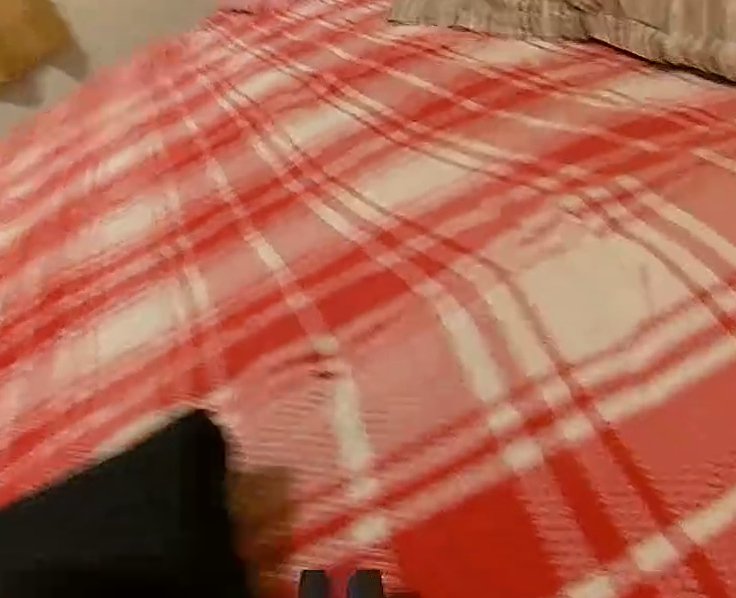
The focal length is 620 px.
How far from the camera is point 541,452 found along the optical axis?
0.464ft

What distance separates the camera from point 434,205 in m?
0.285

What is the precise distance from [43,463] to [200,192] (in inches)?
9.81

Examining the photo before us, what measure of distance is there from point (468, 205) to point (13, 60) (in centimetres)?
221.6

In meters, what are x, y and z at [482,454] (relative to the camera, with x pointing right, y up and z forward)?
(0.029, -0.037, 0.147)

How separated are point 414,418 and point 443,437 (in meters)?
0.012

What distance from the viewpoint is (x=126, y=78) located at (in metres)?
1.125

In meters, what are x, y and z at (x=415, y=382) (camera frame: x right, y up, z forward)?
(0.014, -0.024, 0.175)

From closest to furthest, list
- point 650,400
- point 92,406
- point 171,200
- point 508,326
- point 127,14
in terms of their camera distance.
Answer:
point 650,400, point 508,326, point 92,406, point 171,200, point 127,14

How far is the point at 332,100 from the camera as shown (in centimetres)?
49.7

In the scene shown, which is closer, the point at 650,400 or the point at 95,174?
the point at 650,400

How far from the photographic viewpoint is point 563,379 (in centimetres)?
15.8

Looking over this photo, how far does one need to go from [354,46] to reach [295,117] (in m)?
0.168

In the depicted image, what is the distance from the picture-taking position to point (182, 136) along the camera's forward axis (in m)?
0.581

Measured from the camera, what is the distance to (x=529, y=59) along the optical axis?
0.435m

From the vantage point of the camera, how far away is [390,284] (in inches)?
9.21

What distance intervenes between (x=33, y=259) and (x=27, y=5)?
1879 mm

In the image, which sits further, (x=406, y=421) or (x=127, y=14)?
(x=127, y=14)

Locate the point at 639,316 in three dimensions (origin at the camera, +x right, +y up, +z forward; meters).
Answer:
(0.078, -0.002, 0.165)

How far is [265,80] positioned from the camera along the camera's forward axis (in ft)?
2.043

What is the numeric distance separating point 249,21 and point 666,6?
0.848 metres

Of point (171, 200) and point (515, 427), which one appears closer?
point (515, 427)

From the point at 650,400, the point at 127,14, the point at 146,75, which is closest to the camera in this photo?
the point at 650,400
